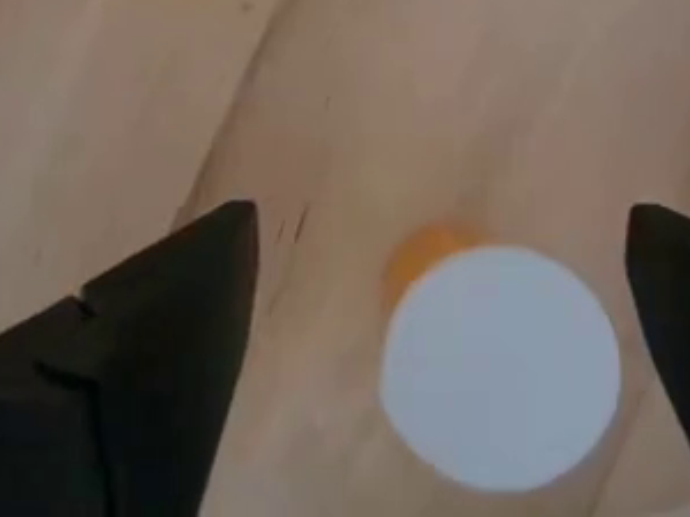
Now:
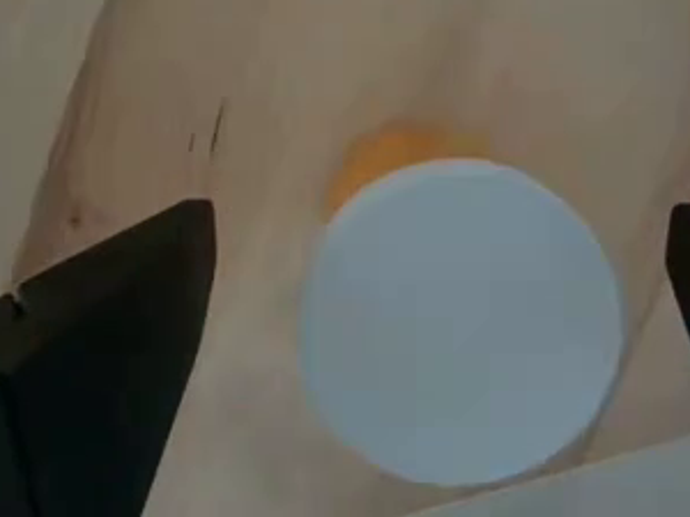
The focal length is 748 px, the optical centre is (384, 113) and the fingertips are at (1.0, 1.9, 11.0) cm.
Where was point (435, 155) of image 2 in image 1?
[477, 244]
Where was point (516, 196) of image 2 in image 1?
[541, 269]
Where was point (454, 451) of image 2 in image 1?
[493, 458]
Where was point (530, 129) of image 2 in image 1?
[545, 233]
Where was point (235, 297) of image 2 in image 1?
[305, 358]
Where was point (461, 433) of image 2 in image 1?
[499, 444]
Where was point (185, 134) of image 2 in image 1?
[277, 222]
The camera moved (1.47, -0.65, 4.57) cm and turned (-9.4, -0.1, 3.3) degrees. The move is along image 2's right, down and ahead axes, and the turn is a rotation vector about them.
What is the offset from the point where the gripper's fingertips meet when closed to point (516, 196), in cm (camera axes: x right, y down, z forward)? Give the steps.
Match in image 1: (541, 269)
Lens distortion: small
With the camera's turn undone = (541, 269) rotated by (9.4, 0.1, -3.3) degrees = (544, 135)
Shift in y = 135 - 196 = -61 px
Pixels from centre = 135 - 113 = 22 px
Depth = (focal length * move down - pixels from centre * move ahead) / shift = (748 * (-0.65) - 22 * 4.57) / (-61) = (-486.2 - 100.54) / (-61) = -586.74 / (-61) = 9.6 cm
Right of the camera = (x - centre x) * depth / focal length = (516 - 384) * 9.6 / 748 = 1.7 cm
Down from the camera = (y - centre y) * depth / focal length = (196 - 113) * 9.6 / 748 = 1.1 cm
From the fingertips = (right, down, depth) - fingertips = (1.7, 1.1, 9.6) - (1.0, 1.9, 11.0) = (0.7, -0.8, -1.4) cm
Is that point where the fingertips would close? maybe
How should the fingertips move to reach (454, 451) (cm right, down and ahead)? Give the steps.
Match in image 1: (493, 458)
Lens distortion: small
With the camera's turn undone = (493, 458) rotated by (9.4, 0.1, -3.3) degrees = (503, 312)
Shift in y = 312 - 451 = -139 px
Pixels from centre = 312 - 113 = 199 px
Depth = (focal length * move down - pixels from centre * move ahead) / shift = (748 * (-0.65) - 199 * 4.57) / (-139) = (-486.2 - 909.43) / (-139) = -1395.63 / (-139) = 10.0 cm
Right of the camera = (x - centre x) * depth / focal length = (454 - 384) * 10.0 / 748 = 0.9 cm
Down from the camera = (y - centre y) * depth / focal length = (451 - 113) * 10.0 / 748 = 4.5 cm
From the fingertips = (right, down, depth) - fingertips = (0.9, 4.5, 10.0) - (1.0, 1.9, 11.0) = (-0.1, 2.6, -1.0) cm
Is that point where the fingertips would close? no
